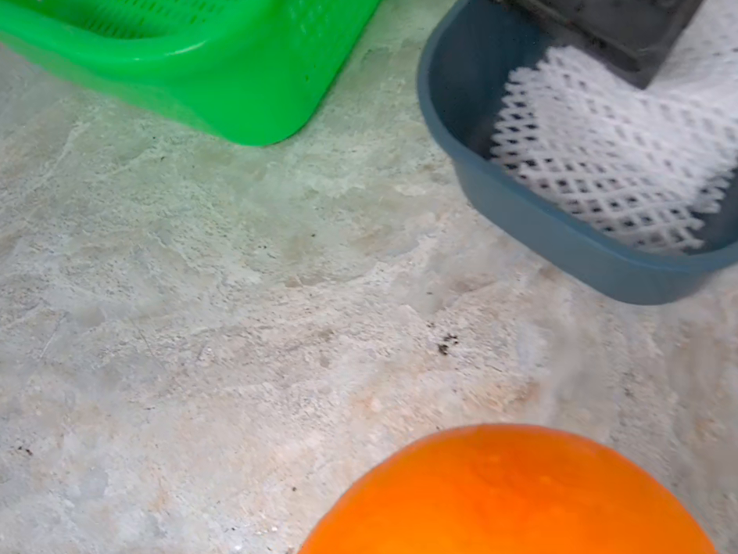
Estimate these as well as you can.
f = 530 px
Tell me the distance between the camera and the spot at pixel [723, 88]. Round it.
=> 0.21 m.
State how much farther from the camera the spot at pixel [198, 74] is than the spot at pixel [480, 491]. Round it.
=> 0.20 m.
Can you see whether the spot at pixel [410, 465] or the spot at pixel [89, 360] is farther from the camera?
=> The spot at pixel [89, 360].
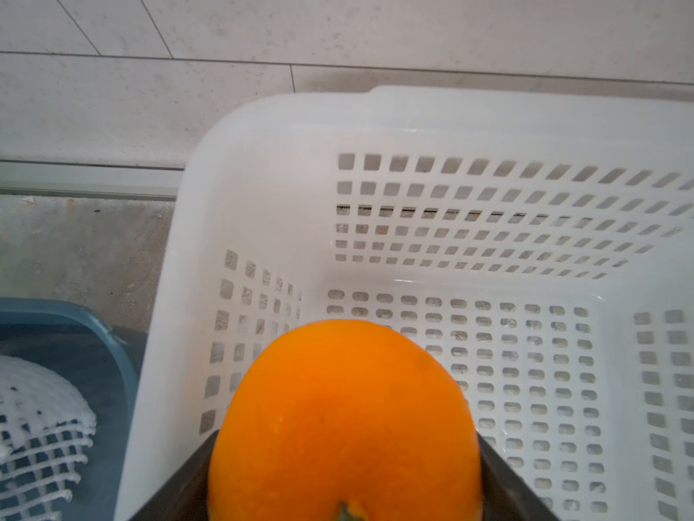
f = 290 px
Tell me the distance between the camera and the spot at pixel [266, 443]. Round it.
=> 0.07 m.
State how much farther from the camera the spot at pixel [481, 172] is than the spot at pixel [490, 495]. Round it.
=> 0.05 m.
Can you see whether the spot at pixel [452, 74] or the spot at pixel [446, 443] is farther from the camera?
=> The spot at pixel [452, 74].
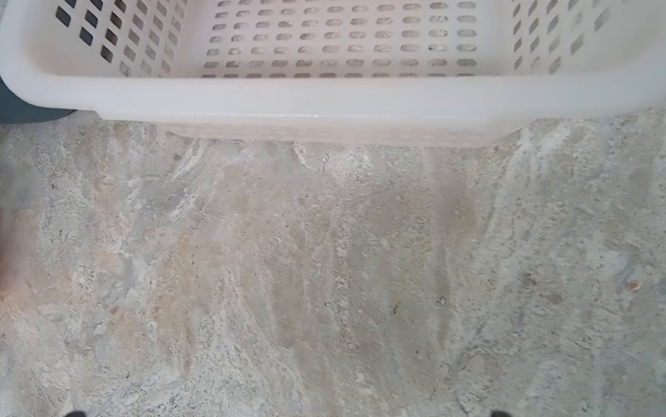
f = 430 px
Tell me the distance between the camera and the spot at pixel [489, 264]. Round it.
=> 0.23 m.
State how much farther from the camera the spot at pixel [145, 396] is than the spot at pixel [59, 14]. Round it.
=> 0.04 m.
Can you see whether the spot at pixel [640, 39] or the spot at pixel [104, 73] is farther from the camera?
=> The spot at pixel [104, 73].
